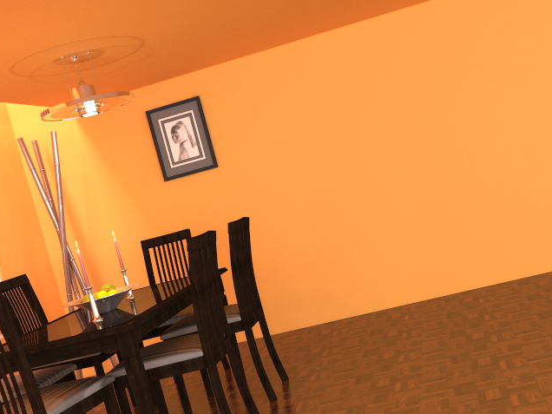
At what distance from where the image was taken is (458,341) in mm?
3490

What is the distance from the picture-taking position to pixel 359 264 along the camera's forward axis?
185 inches

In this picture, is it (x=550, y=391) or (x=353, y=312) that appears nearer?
(x=550, y=391)

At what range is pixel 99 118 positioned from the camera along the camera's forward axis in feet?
16.2

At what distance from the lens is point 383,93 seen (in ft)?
15.0

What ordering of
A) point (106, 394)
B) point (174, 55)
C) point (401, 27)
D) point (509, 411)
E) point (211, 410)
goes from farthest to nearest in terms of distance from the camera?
point (401, 27)
point (174, 55)
point (211, 410)
point (106, 394)
point (509, 411)

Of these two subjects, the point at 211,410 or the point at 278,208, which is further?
the point at 278,208

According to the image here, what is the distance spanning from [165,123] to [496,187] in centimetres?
206

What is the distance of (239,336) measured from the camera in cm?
488

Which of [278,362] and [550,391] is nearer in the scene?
[550,391]

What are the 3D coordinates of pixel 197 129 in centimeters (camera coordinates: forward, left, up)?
(481, 49, 48)

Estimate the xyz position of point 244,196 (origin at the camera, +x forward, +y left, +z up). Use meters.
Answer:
(4.80, 0.20, 0.06)

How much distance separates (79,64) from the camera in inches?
149

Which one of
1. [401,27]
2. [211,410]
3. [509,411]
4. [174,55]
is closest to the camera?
[509,411]

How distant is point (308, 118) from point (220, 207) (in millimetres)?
784

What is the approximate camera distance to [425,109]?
4.55 m

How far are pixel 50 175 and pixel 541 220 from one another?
10.1ft

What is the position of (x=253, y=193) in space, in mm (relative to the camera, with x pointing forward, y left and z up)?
(4790, 142, 80)

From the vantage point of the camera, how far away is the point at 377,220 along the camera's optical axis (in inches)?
183

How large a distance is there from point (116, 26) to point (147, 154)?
1.72 meters

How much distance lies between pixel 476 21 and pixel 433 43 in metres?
0.27

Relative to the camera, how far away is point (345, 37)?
461cm

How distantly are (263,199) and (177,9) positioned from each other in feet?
5.78
